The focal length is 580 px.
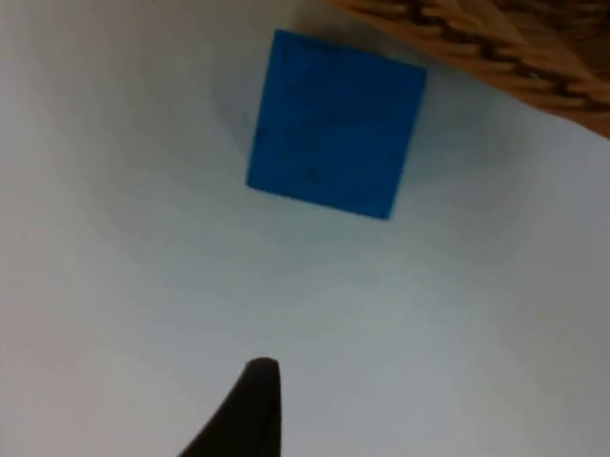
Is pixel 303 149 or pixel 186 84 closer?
pixel 303 149

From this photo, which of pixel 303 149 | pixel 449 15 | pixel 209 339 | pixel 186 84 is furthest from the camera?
pixel 209 339

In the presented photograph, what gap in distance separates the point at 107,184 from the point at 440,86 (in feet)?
0.453

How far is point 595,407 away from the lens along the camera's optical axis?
0.262 m

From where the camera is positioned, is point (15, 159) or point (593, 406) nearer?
point (15, 159)

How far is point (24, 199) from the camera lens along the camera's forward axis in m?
0.237

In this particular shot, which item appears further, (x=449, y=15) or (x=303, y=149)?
(x=303, y=149)

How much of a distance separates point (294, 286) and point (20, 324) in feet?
0.385

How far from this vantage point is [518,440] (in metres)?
0.265

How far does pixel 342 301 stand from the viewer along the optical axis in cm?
24.9

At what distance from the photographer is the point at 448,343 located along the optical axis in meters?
0.254

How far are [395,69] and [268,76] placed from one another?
0.129 feet

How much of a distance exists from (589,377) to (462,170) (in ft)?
0.361

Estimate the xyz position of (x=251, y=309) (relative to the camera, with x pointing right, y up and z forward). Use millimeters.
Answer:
(-23, -28, 249)

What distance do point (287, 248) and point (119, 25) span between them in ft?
0.353

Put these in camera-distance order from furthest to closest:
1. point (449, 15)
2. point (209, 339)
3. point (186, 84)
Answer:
point (209, 339)
point (186, 84)
point (449, 15)

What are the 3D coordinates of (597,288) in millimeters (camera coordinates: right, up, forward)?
(124, -18, 249)

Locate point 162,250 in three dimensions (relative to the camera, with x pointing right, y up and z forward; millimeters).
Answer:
(-59, -2, 242)

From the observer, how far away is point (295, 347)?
0.830 feet

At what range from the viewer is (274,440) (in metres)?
0.097

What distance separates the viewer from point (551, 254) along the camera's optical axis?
0.805ft

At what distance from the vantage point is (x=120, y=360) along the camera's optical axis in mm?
253
